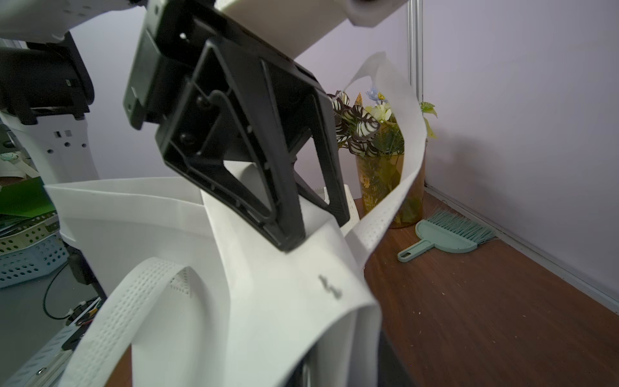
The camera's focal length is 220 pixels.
What forward distance along the tool axis separates the fingertips from the handle @ (424, 245), in cm?
28.6
Side offset from my fingertips to the handle @ (424, 245), in cm?
20.9 right
